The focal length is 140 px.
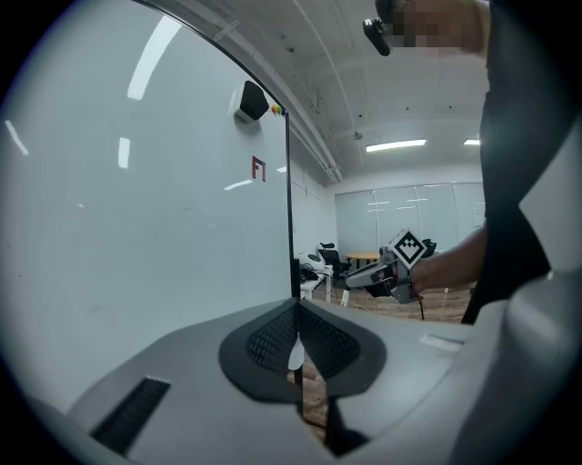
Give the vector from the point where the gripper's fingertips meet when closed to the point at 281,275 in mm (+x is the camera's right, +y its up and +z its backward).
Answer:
(-41, -73, -275)

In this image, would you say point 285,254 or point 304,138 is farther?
point 304,138

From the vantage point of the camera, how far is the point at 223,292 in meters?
0.221

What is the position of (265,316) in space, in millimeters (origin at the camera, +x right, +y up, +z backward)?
(-17, -54, -79)

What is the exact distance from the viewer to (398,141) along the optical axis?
6.321 ft

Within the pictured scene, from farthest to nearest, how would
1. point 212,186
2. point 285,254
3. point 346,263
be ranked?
point 346,263
point 285,254
point 212,186

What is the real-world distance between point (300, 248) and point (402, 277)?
213.1 centimetres

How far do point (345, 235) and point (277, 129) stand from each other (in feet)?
11.334

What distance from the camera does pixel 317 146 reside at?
215.2 centimetres

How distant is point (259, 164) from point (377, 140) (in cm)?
355.7

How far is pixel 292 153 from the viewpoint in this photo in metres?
2.327

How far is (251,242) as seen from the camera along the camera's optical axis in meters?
0.293

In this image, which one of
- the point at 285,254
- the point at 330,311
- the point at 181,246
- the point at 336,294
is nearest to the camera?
the point at 330,311

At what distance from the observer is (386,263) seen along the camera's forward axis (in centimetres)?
27.4

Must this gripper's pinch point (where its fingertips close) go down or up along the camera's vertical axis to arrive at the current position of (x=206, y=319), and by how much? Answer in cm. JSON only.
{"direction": "down", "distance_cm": 9.3}

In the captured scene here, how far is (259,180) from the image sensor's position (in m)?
0.321

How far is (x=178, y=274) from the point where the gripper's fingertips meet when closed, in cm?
17.7

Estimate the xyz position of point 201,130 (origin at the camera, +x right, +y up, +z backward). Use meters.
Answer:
(-0.160, 0.180, -0.181)

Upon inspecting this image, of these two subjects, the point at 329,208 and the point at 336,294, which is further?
the point at 329,208

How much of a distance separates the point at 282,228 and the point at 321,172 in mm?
3721

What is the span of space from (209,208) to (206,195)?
2.2 cm

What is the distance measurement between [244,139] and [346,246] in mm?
3612

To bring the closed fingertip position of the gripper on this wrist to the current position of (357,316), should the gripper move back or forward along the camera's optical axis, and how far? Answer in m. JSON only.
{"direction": "back", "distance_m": 0.036}

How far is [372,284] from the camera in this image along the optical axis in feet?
0.903

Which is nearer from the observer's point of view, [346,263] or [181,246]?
[181,246]

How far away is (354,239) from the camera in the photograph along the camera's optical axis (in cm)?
338.6

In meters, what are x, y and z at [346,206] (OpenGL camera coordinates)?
(1.439, 0.683, -3.478)
